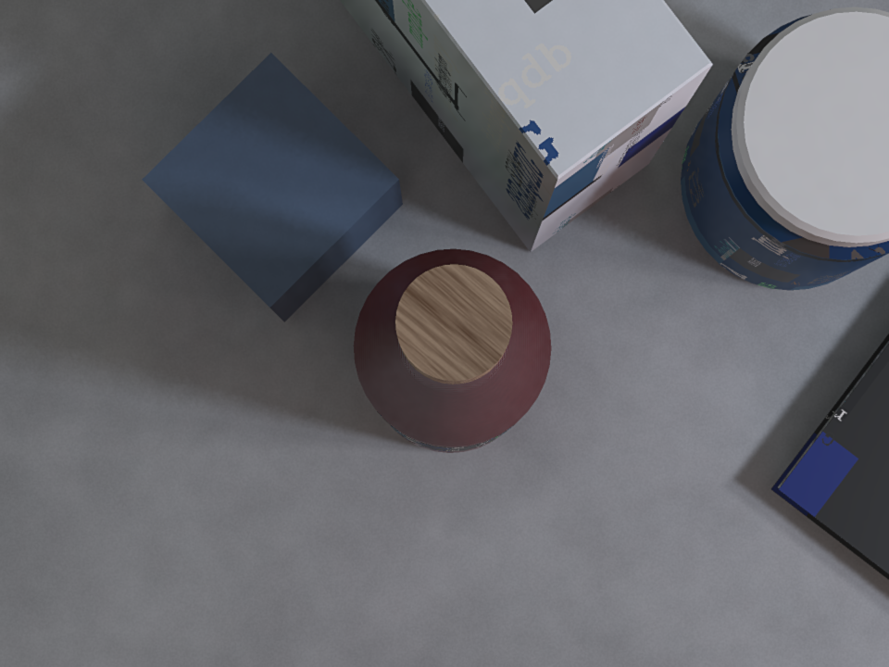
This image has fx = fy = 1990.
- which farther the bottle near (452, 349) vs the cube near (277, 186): cube
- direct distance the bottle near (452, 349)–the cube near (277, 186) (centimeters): 19.1
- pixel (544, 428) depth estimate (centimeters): 73.9
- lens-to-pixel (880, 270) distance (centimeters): 74.4
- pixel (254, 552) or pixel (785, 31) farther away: pixel (254, 552)
